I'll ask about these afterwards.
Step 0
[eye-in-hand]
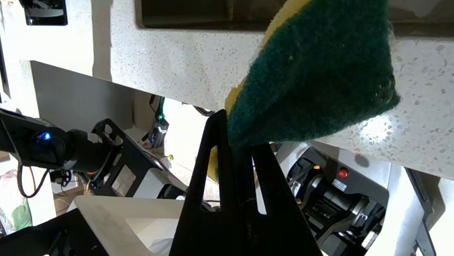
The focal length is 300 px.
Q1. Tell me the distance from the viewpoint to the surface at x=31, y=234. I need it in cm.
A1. about 28 centimetres

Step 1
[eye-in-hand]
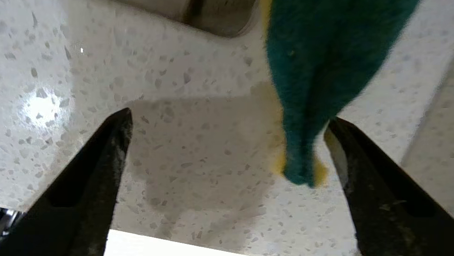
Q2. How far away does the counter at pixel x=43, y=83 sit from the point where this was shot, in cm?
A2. about 12 centimetres

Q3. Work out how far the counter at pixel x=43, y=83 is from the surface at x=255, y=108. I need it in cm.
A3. about 9 centimetres

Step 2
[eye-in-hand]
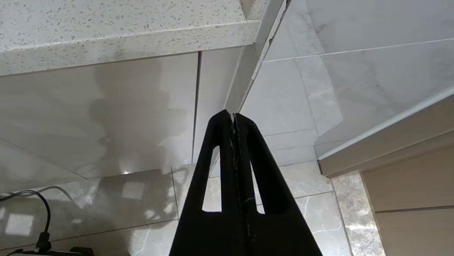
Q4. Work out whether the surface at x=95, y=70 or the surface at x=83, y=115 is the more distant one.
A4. the surface at x=83, y=115

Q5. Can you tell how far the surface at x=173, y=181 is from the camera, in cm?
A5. about 103 centimetres

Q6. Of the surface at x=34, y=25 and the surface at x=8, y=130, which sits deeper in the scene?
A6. the surface at x=8, y=130

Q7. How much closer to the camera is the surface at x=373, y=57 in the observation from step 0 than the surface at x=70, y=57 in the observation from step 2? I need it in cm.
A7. 19 centimetres

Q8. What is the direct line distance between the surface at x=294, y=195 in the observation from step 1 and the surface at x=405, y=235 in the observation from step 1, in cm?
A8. about 9 centimetres

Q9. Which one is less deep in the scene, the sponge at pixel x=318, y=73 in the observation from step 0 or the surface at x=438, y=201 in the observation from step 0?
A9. the sponge at pixel x=318, y=73 in the observation from step 0

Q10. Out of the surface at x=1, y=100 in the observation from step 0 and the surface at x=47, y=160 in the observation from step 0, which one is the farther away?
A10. the surface at x=1, y=100 in the observation from step 0

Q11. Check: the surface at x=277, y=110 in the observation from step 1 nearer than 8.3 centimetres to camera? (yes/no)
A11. no

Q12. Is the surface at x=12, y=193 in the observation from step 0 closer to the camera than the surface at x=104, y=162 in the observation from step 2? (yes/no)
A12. no

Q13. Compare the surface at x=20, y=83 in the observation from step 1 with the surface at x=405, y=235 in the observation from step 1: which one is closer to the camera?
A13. the surface at x=405, y=235 in the observation from step 1

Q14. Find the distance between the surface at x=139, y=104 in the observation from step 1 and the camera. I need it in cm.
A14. about 13 centimetres

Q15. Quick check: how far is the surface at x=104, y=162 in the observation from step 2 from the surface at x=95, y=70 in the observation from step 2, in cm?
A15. about 53 centimetres

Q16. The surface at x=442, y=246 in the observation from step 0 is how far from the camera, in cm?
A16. about 104 centimetres

